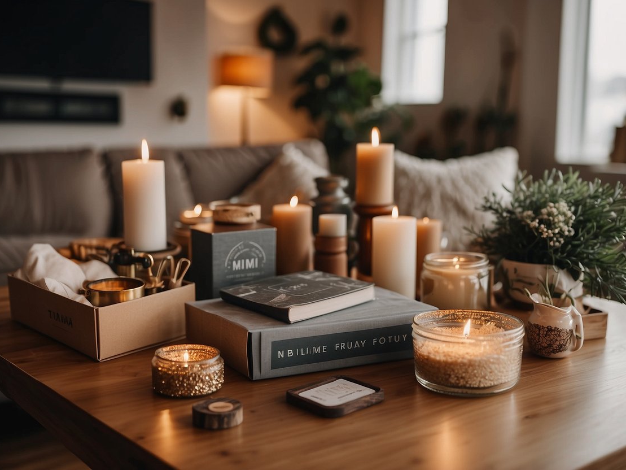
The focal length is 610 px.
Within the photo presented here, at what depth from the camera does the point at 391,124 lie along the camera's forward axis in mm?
4905

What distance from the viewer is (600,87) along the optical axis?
3399mm

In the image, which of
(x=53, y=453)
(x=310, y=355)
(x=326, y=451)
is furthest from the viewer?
(x=53, y=453)

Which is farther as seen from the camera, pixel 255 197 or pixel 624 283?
pixel 255 197

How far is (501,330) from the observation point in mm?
849

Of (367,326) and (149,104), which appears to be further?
(149,104)

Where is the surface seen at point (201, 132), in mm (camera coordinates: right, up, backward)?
(-859, 792, -4738)

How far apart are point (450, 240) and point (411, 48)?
3107 mm

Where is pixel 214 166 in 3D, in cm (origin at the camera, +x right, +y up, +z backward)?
(-46, 32, -285)

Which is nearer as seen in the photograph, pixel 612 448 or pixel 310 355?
pixel 612 448

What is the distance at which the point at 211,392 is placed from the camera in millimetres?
800

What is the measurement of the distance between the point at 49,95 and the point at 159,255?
3.37 meters

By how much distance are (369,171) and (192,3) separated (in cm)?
380

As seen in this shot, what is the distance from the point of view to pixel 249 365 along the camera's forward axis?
850 millimetres

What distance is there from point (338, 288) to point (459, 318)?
194 millimetres

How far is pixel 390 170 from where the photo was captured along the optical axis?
50.0 inches

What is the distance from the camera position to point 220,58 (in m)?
4.68

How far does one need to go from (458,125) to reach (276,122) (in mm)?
1658

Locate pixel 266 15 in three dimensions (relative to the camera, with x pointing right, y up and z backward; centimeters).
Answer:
(-38, 179, -501)

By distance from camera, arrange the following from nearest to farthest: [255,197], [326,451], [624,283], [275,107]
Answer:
[326,451] < [624,283] < [255,197] < [275,107]

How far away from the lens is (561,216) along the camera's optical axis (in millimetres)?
1084

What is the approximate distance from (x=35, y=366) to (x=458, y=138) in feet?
12.3

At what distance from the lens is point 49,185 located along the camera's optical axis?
8.33 ft
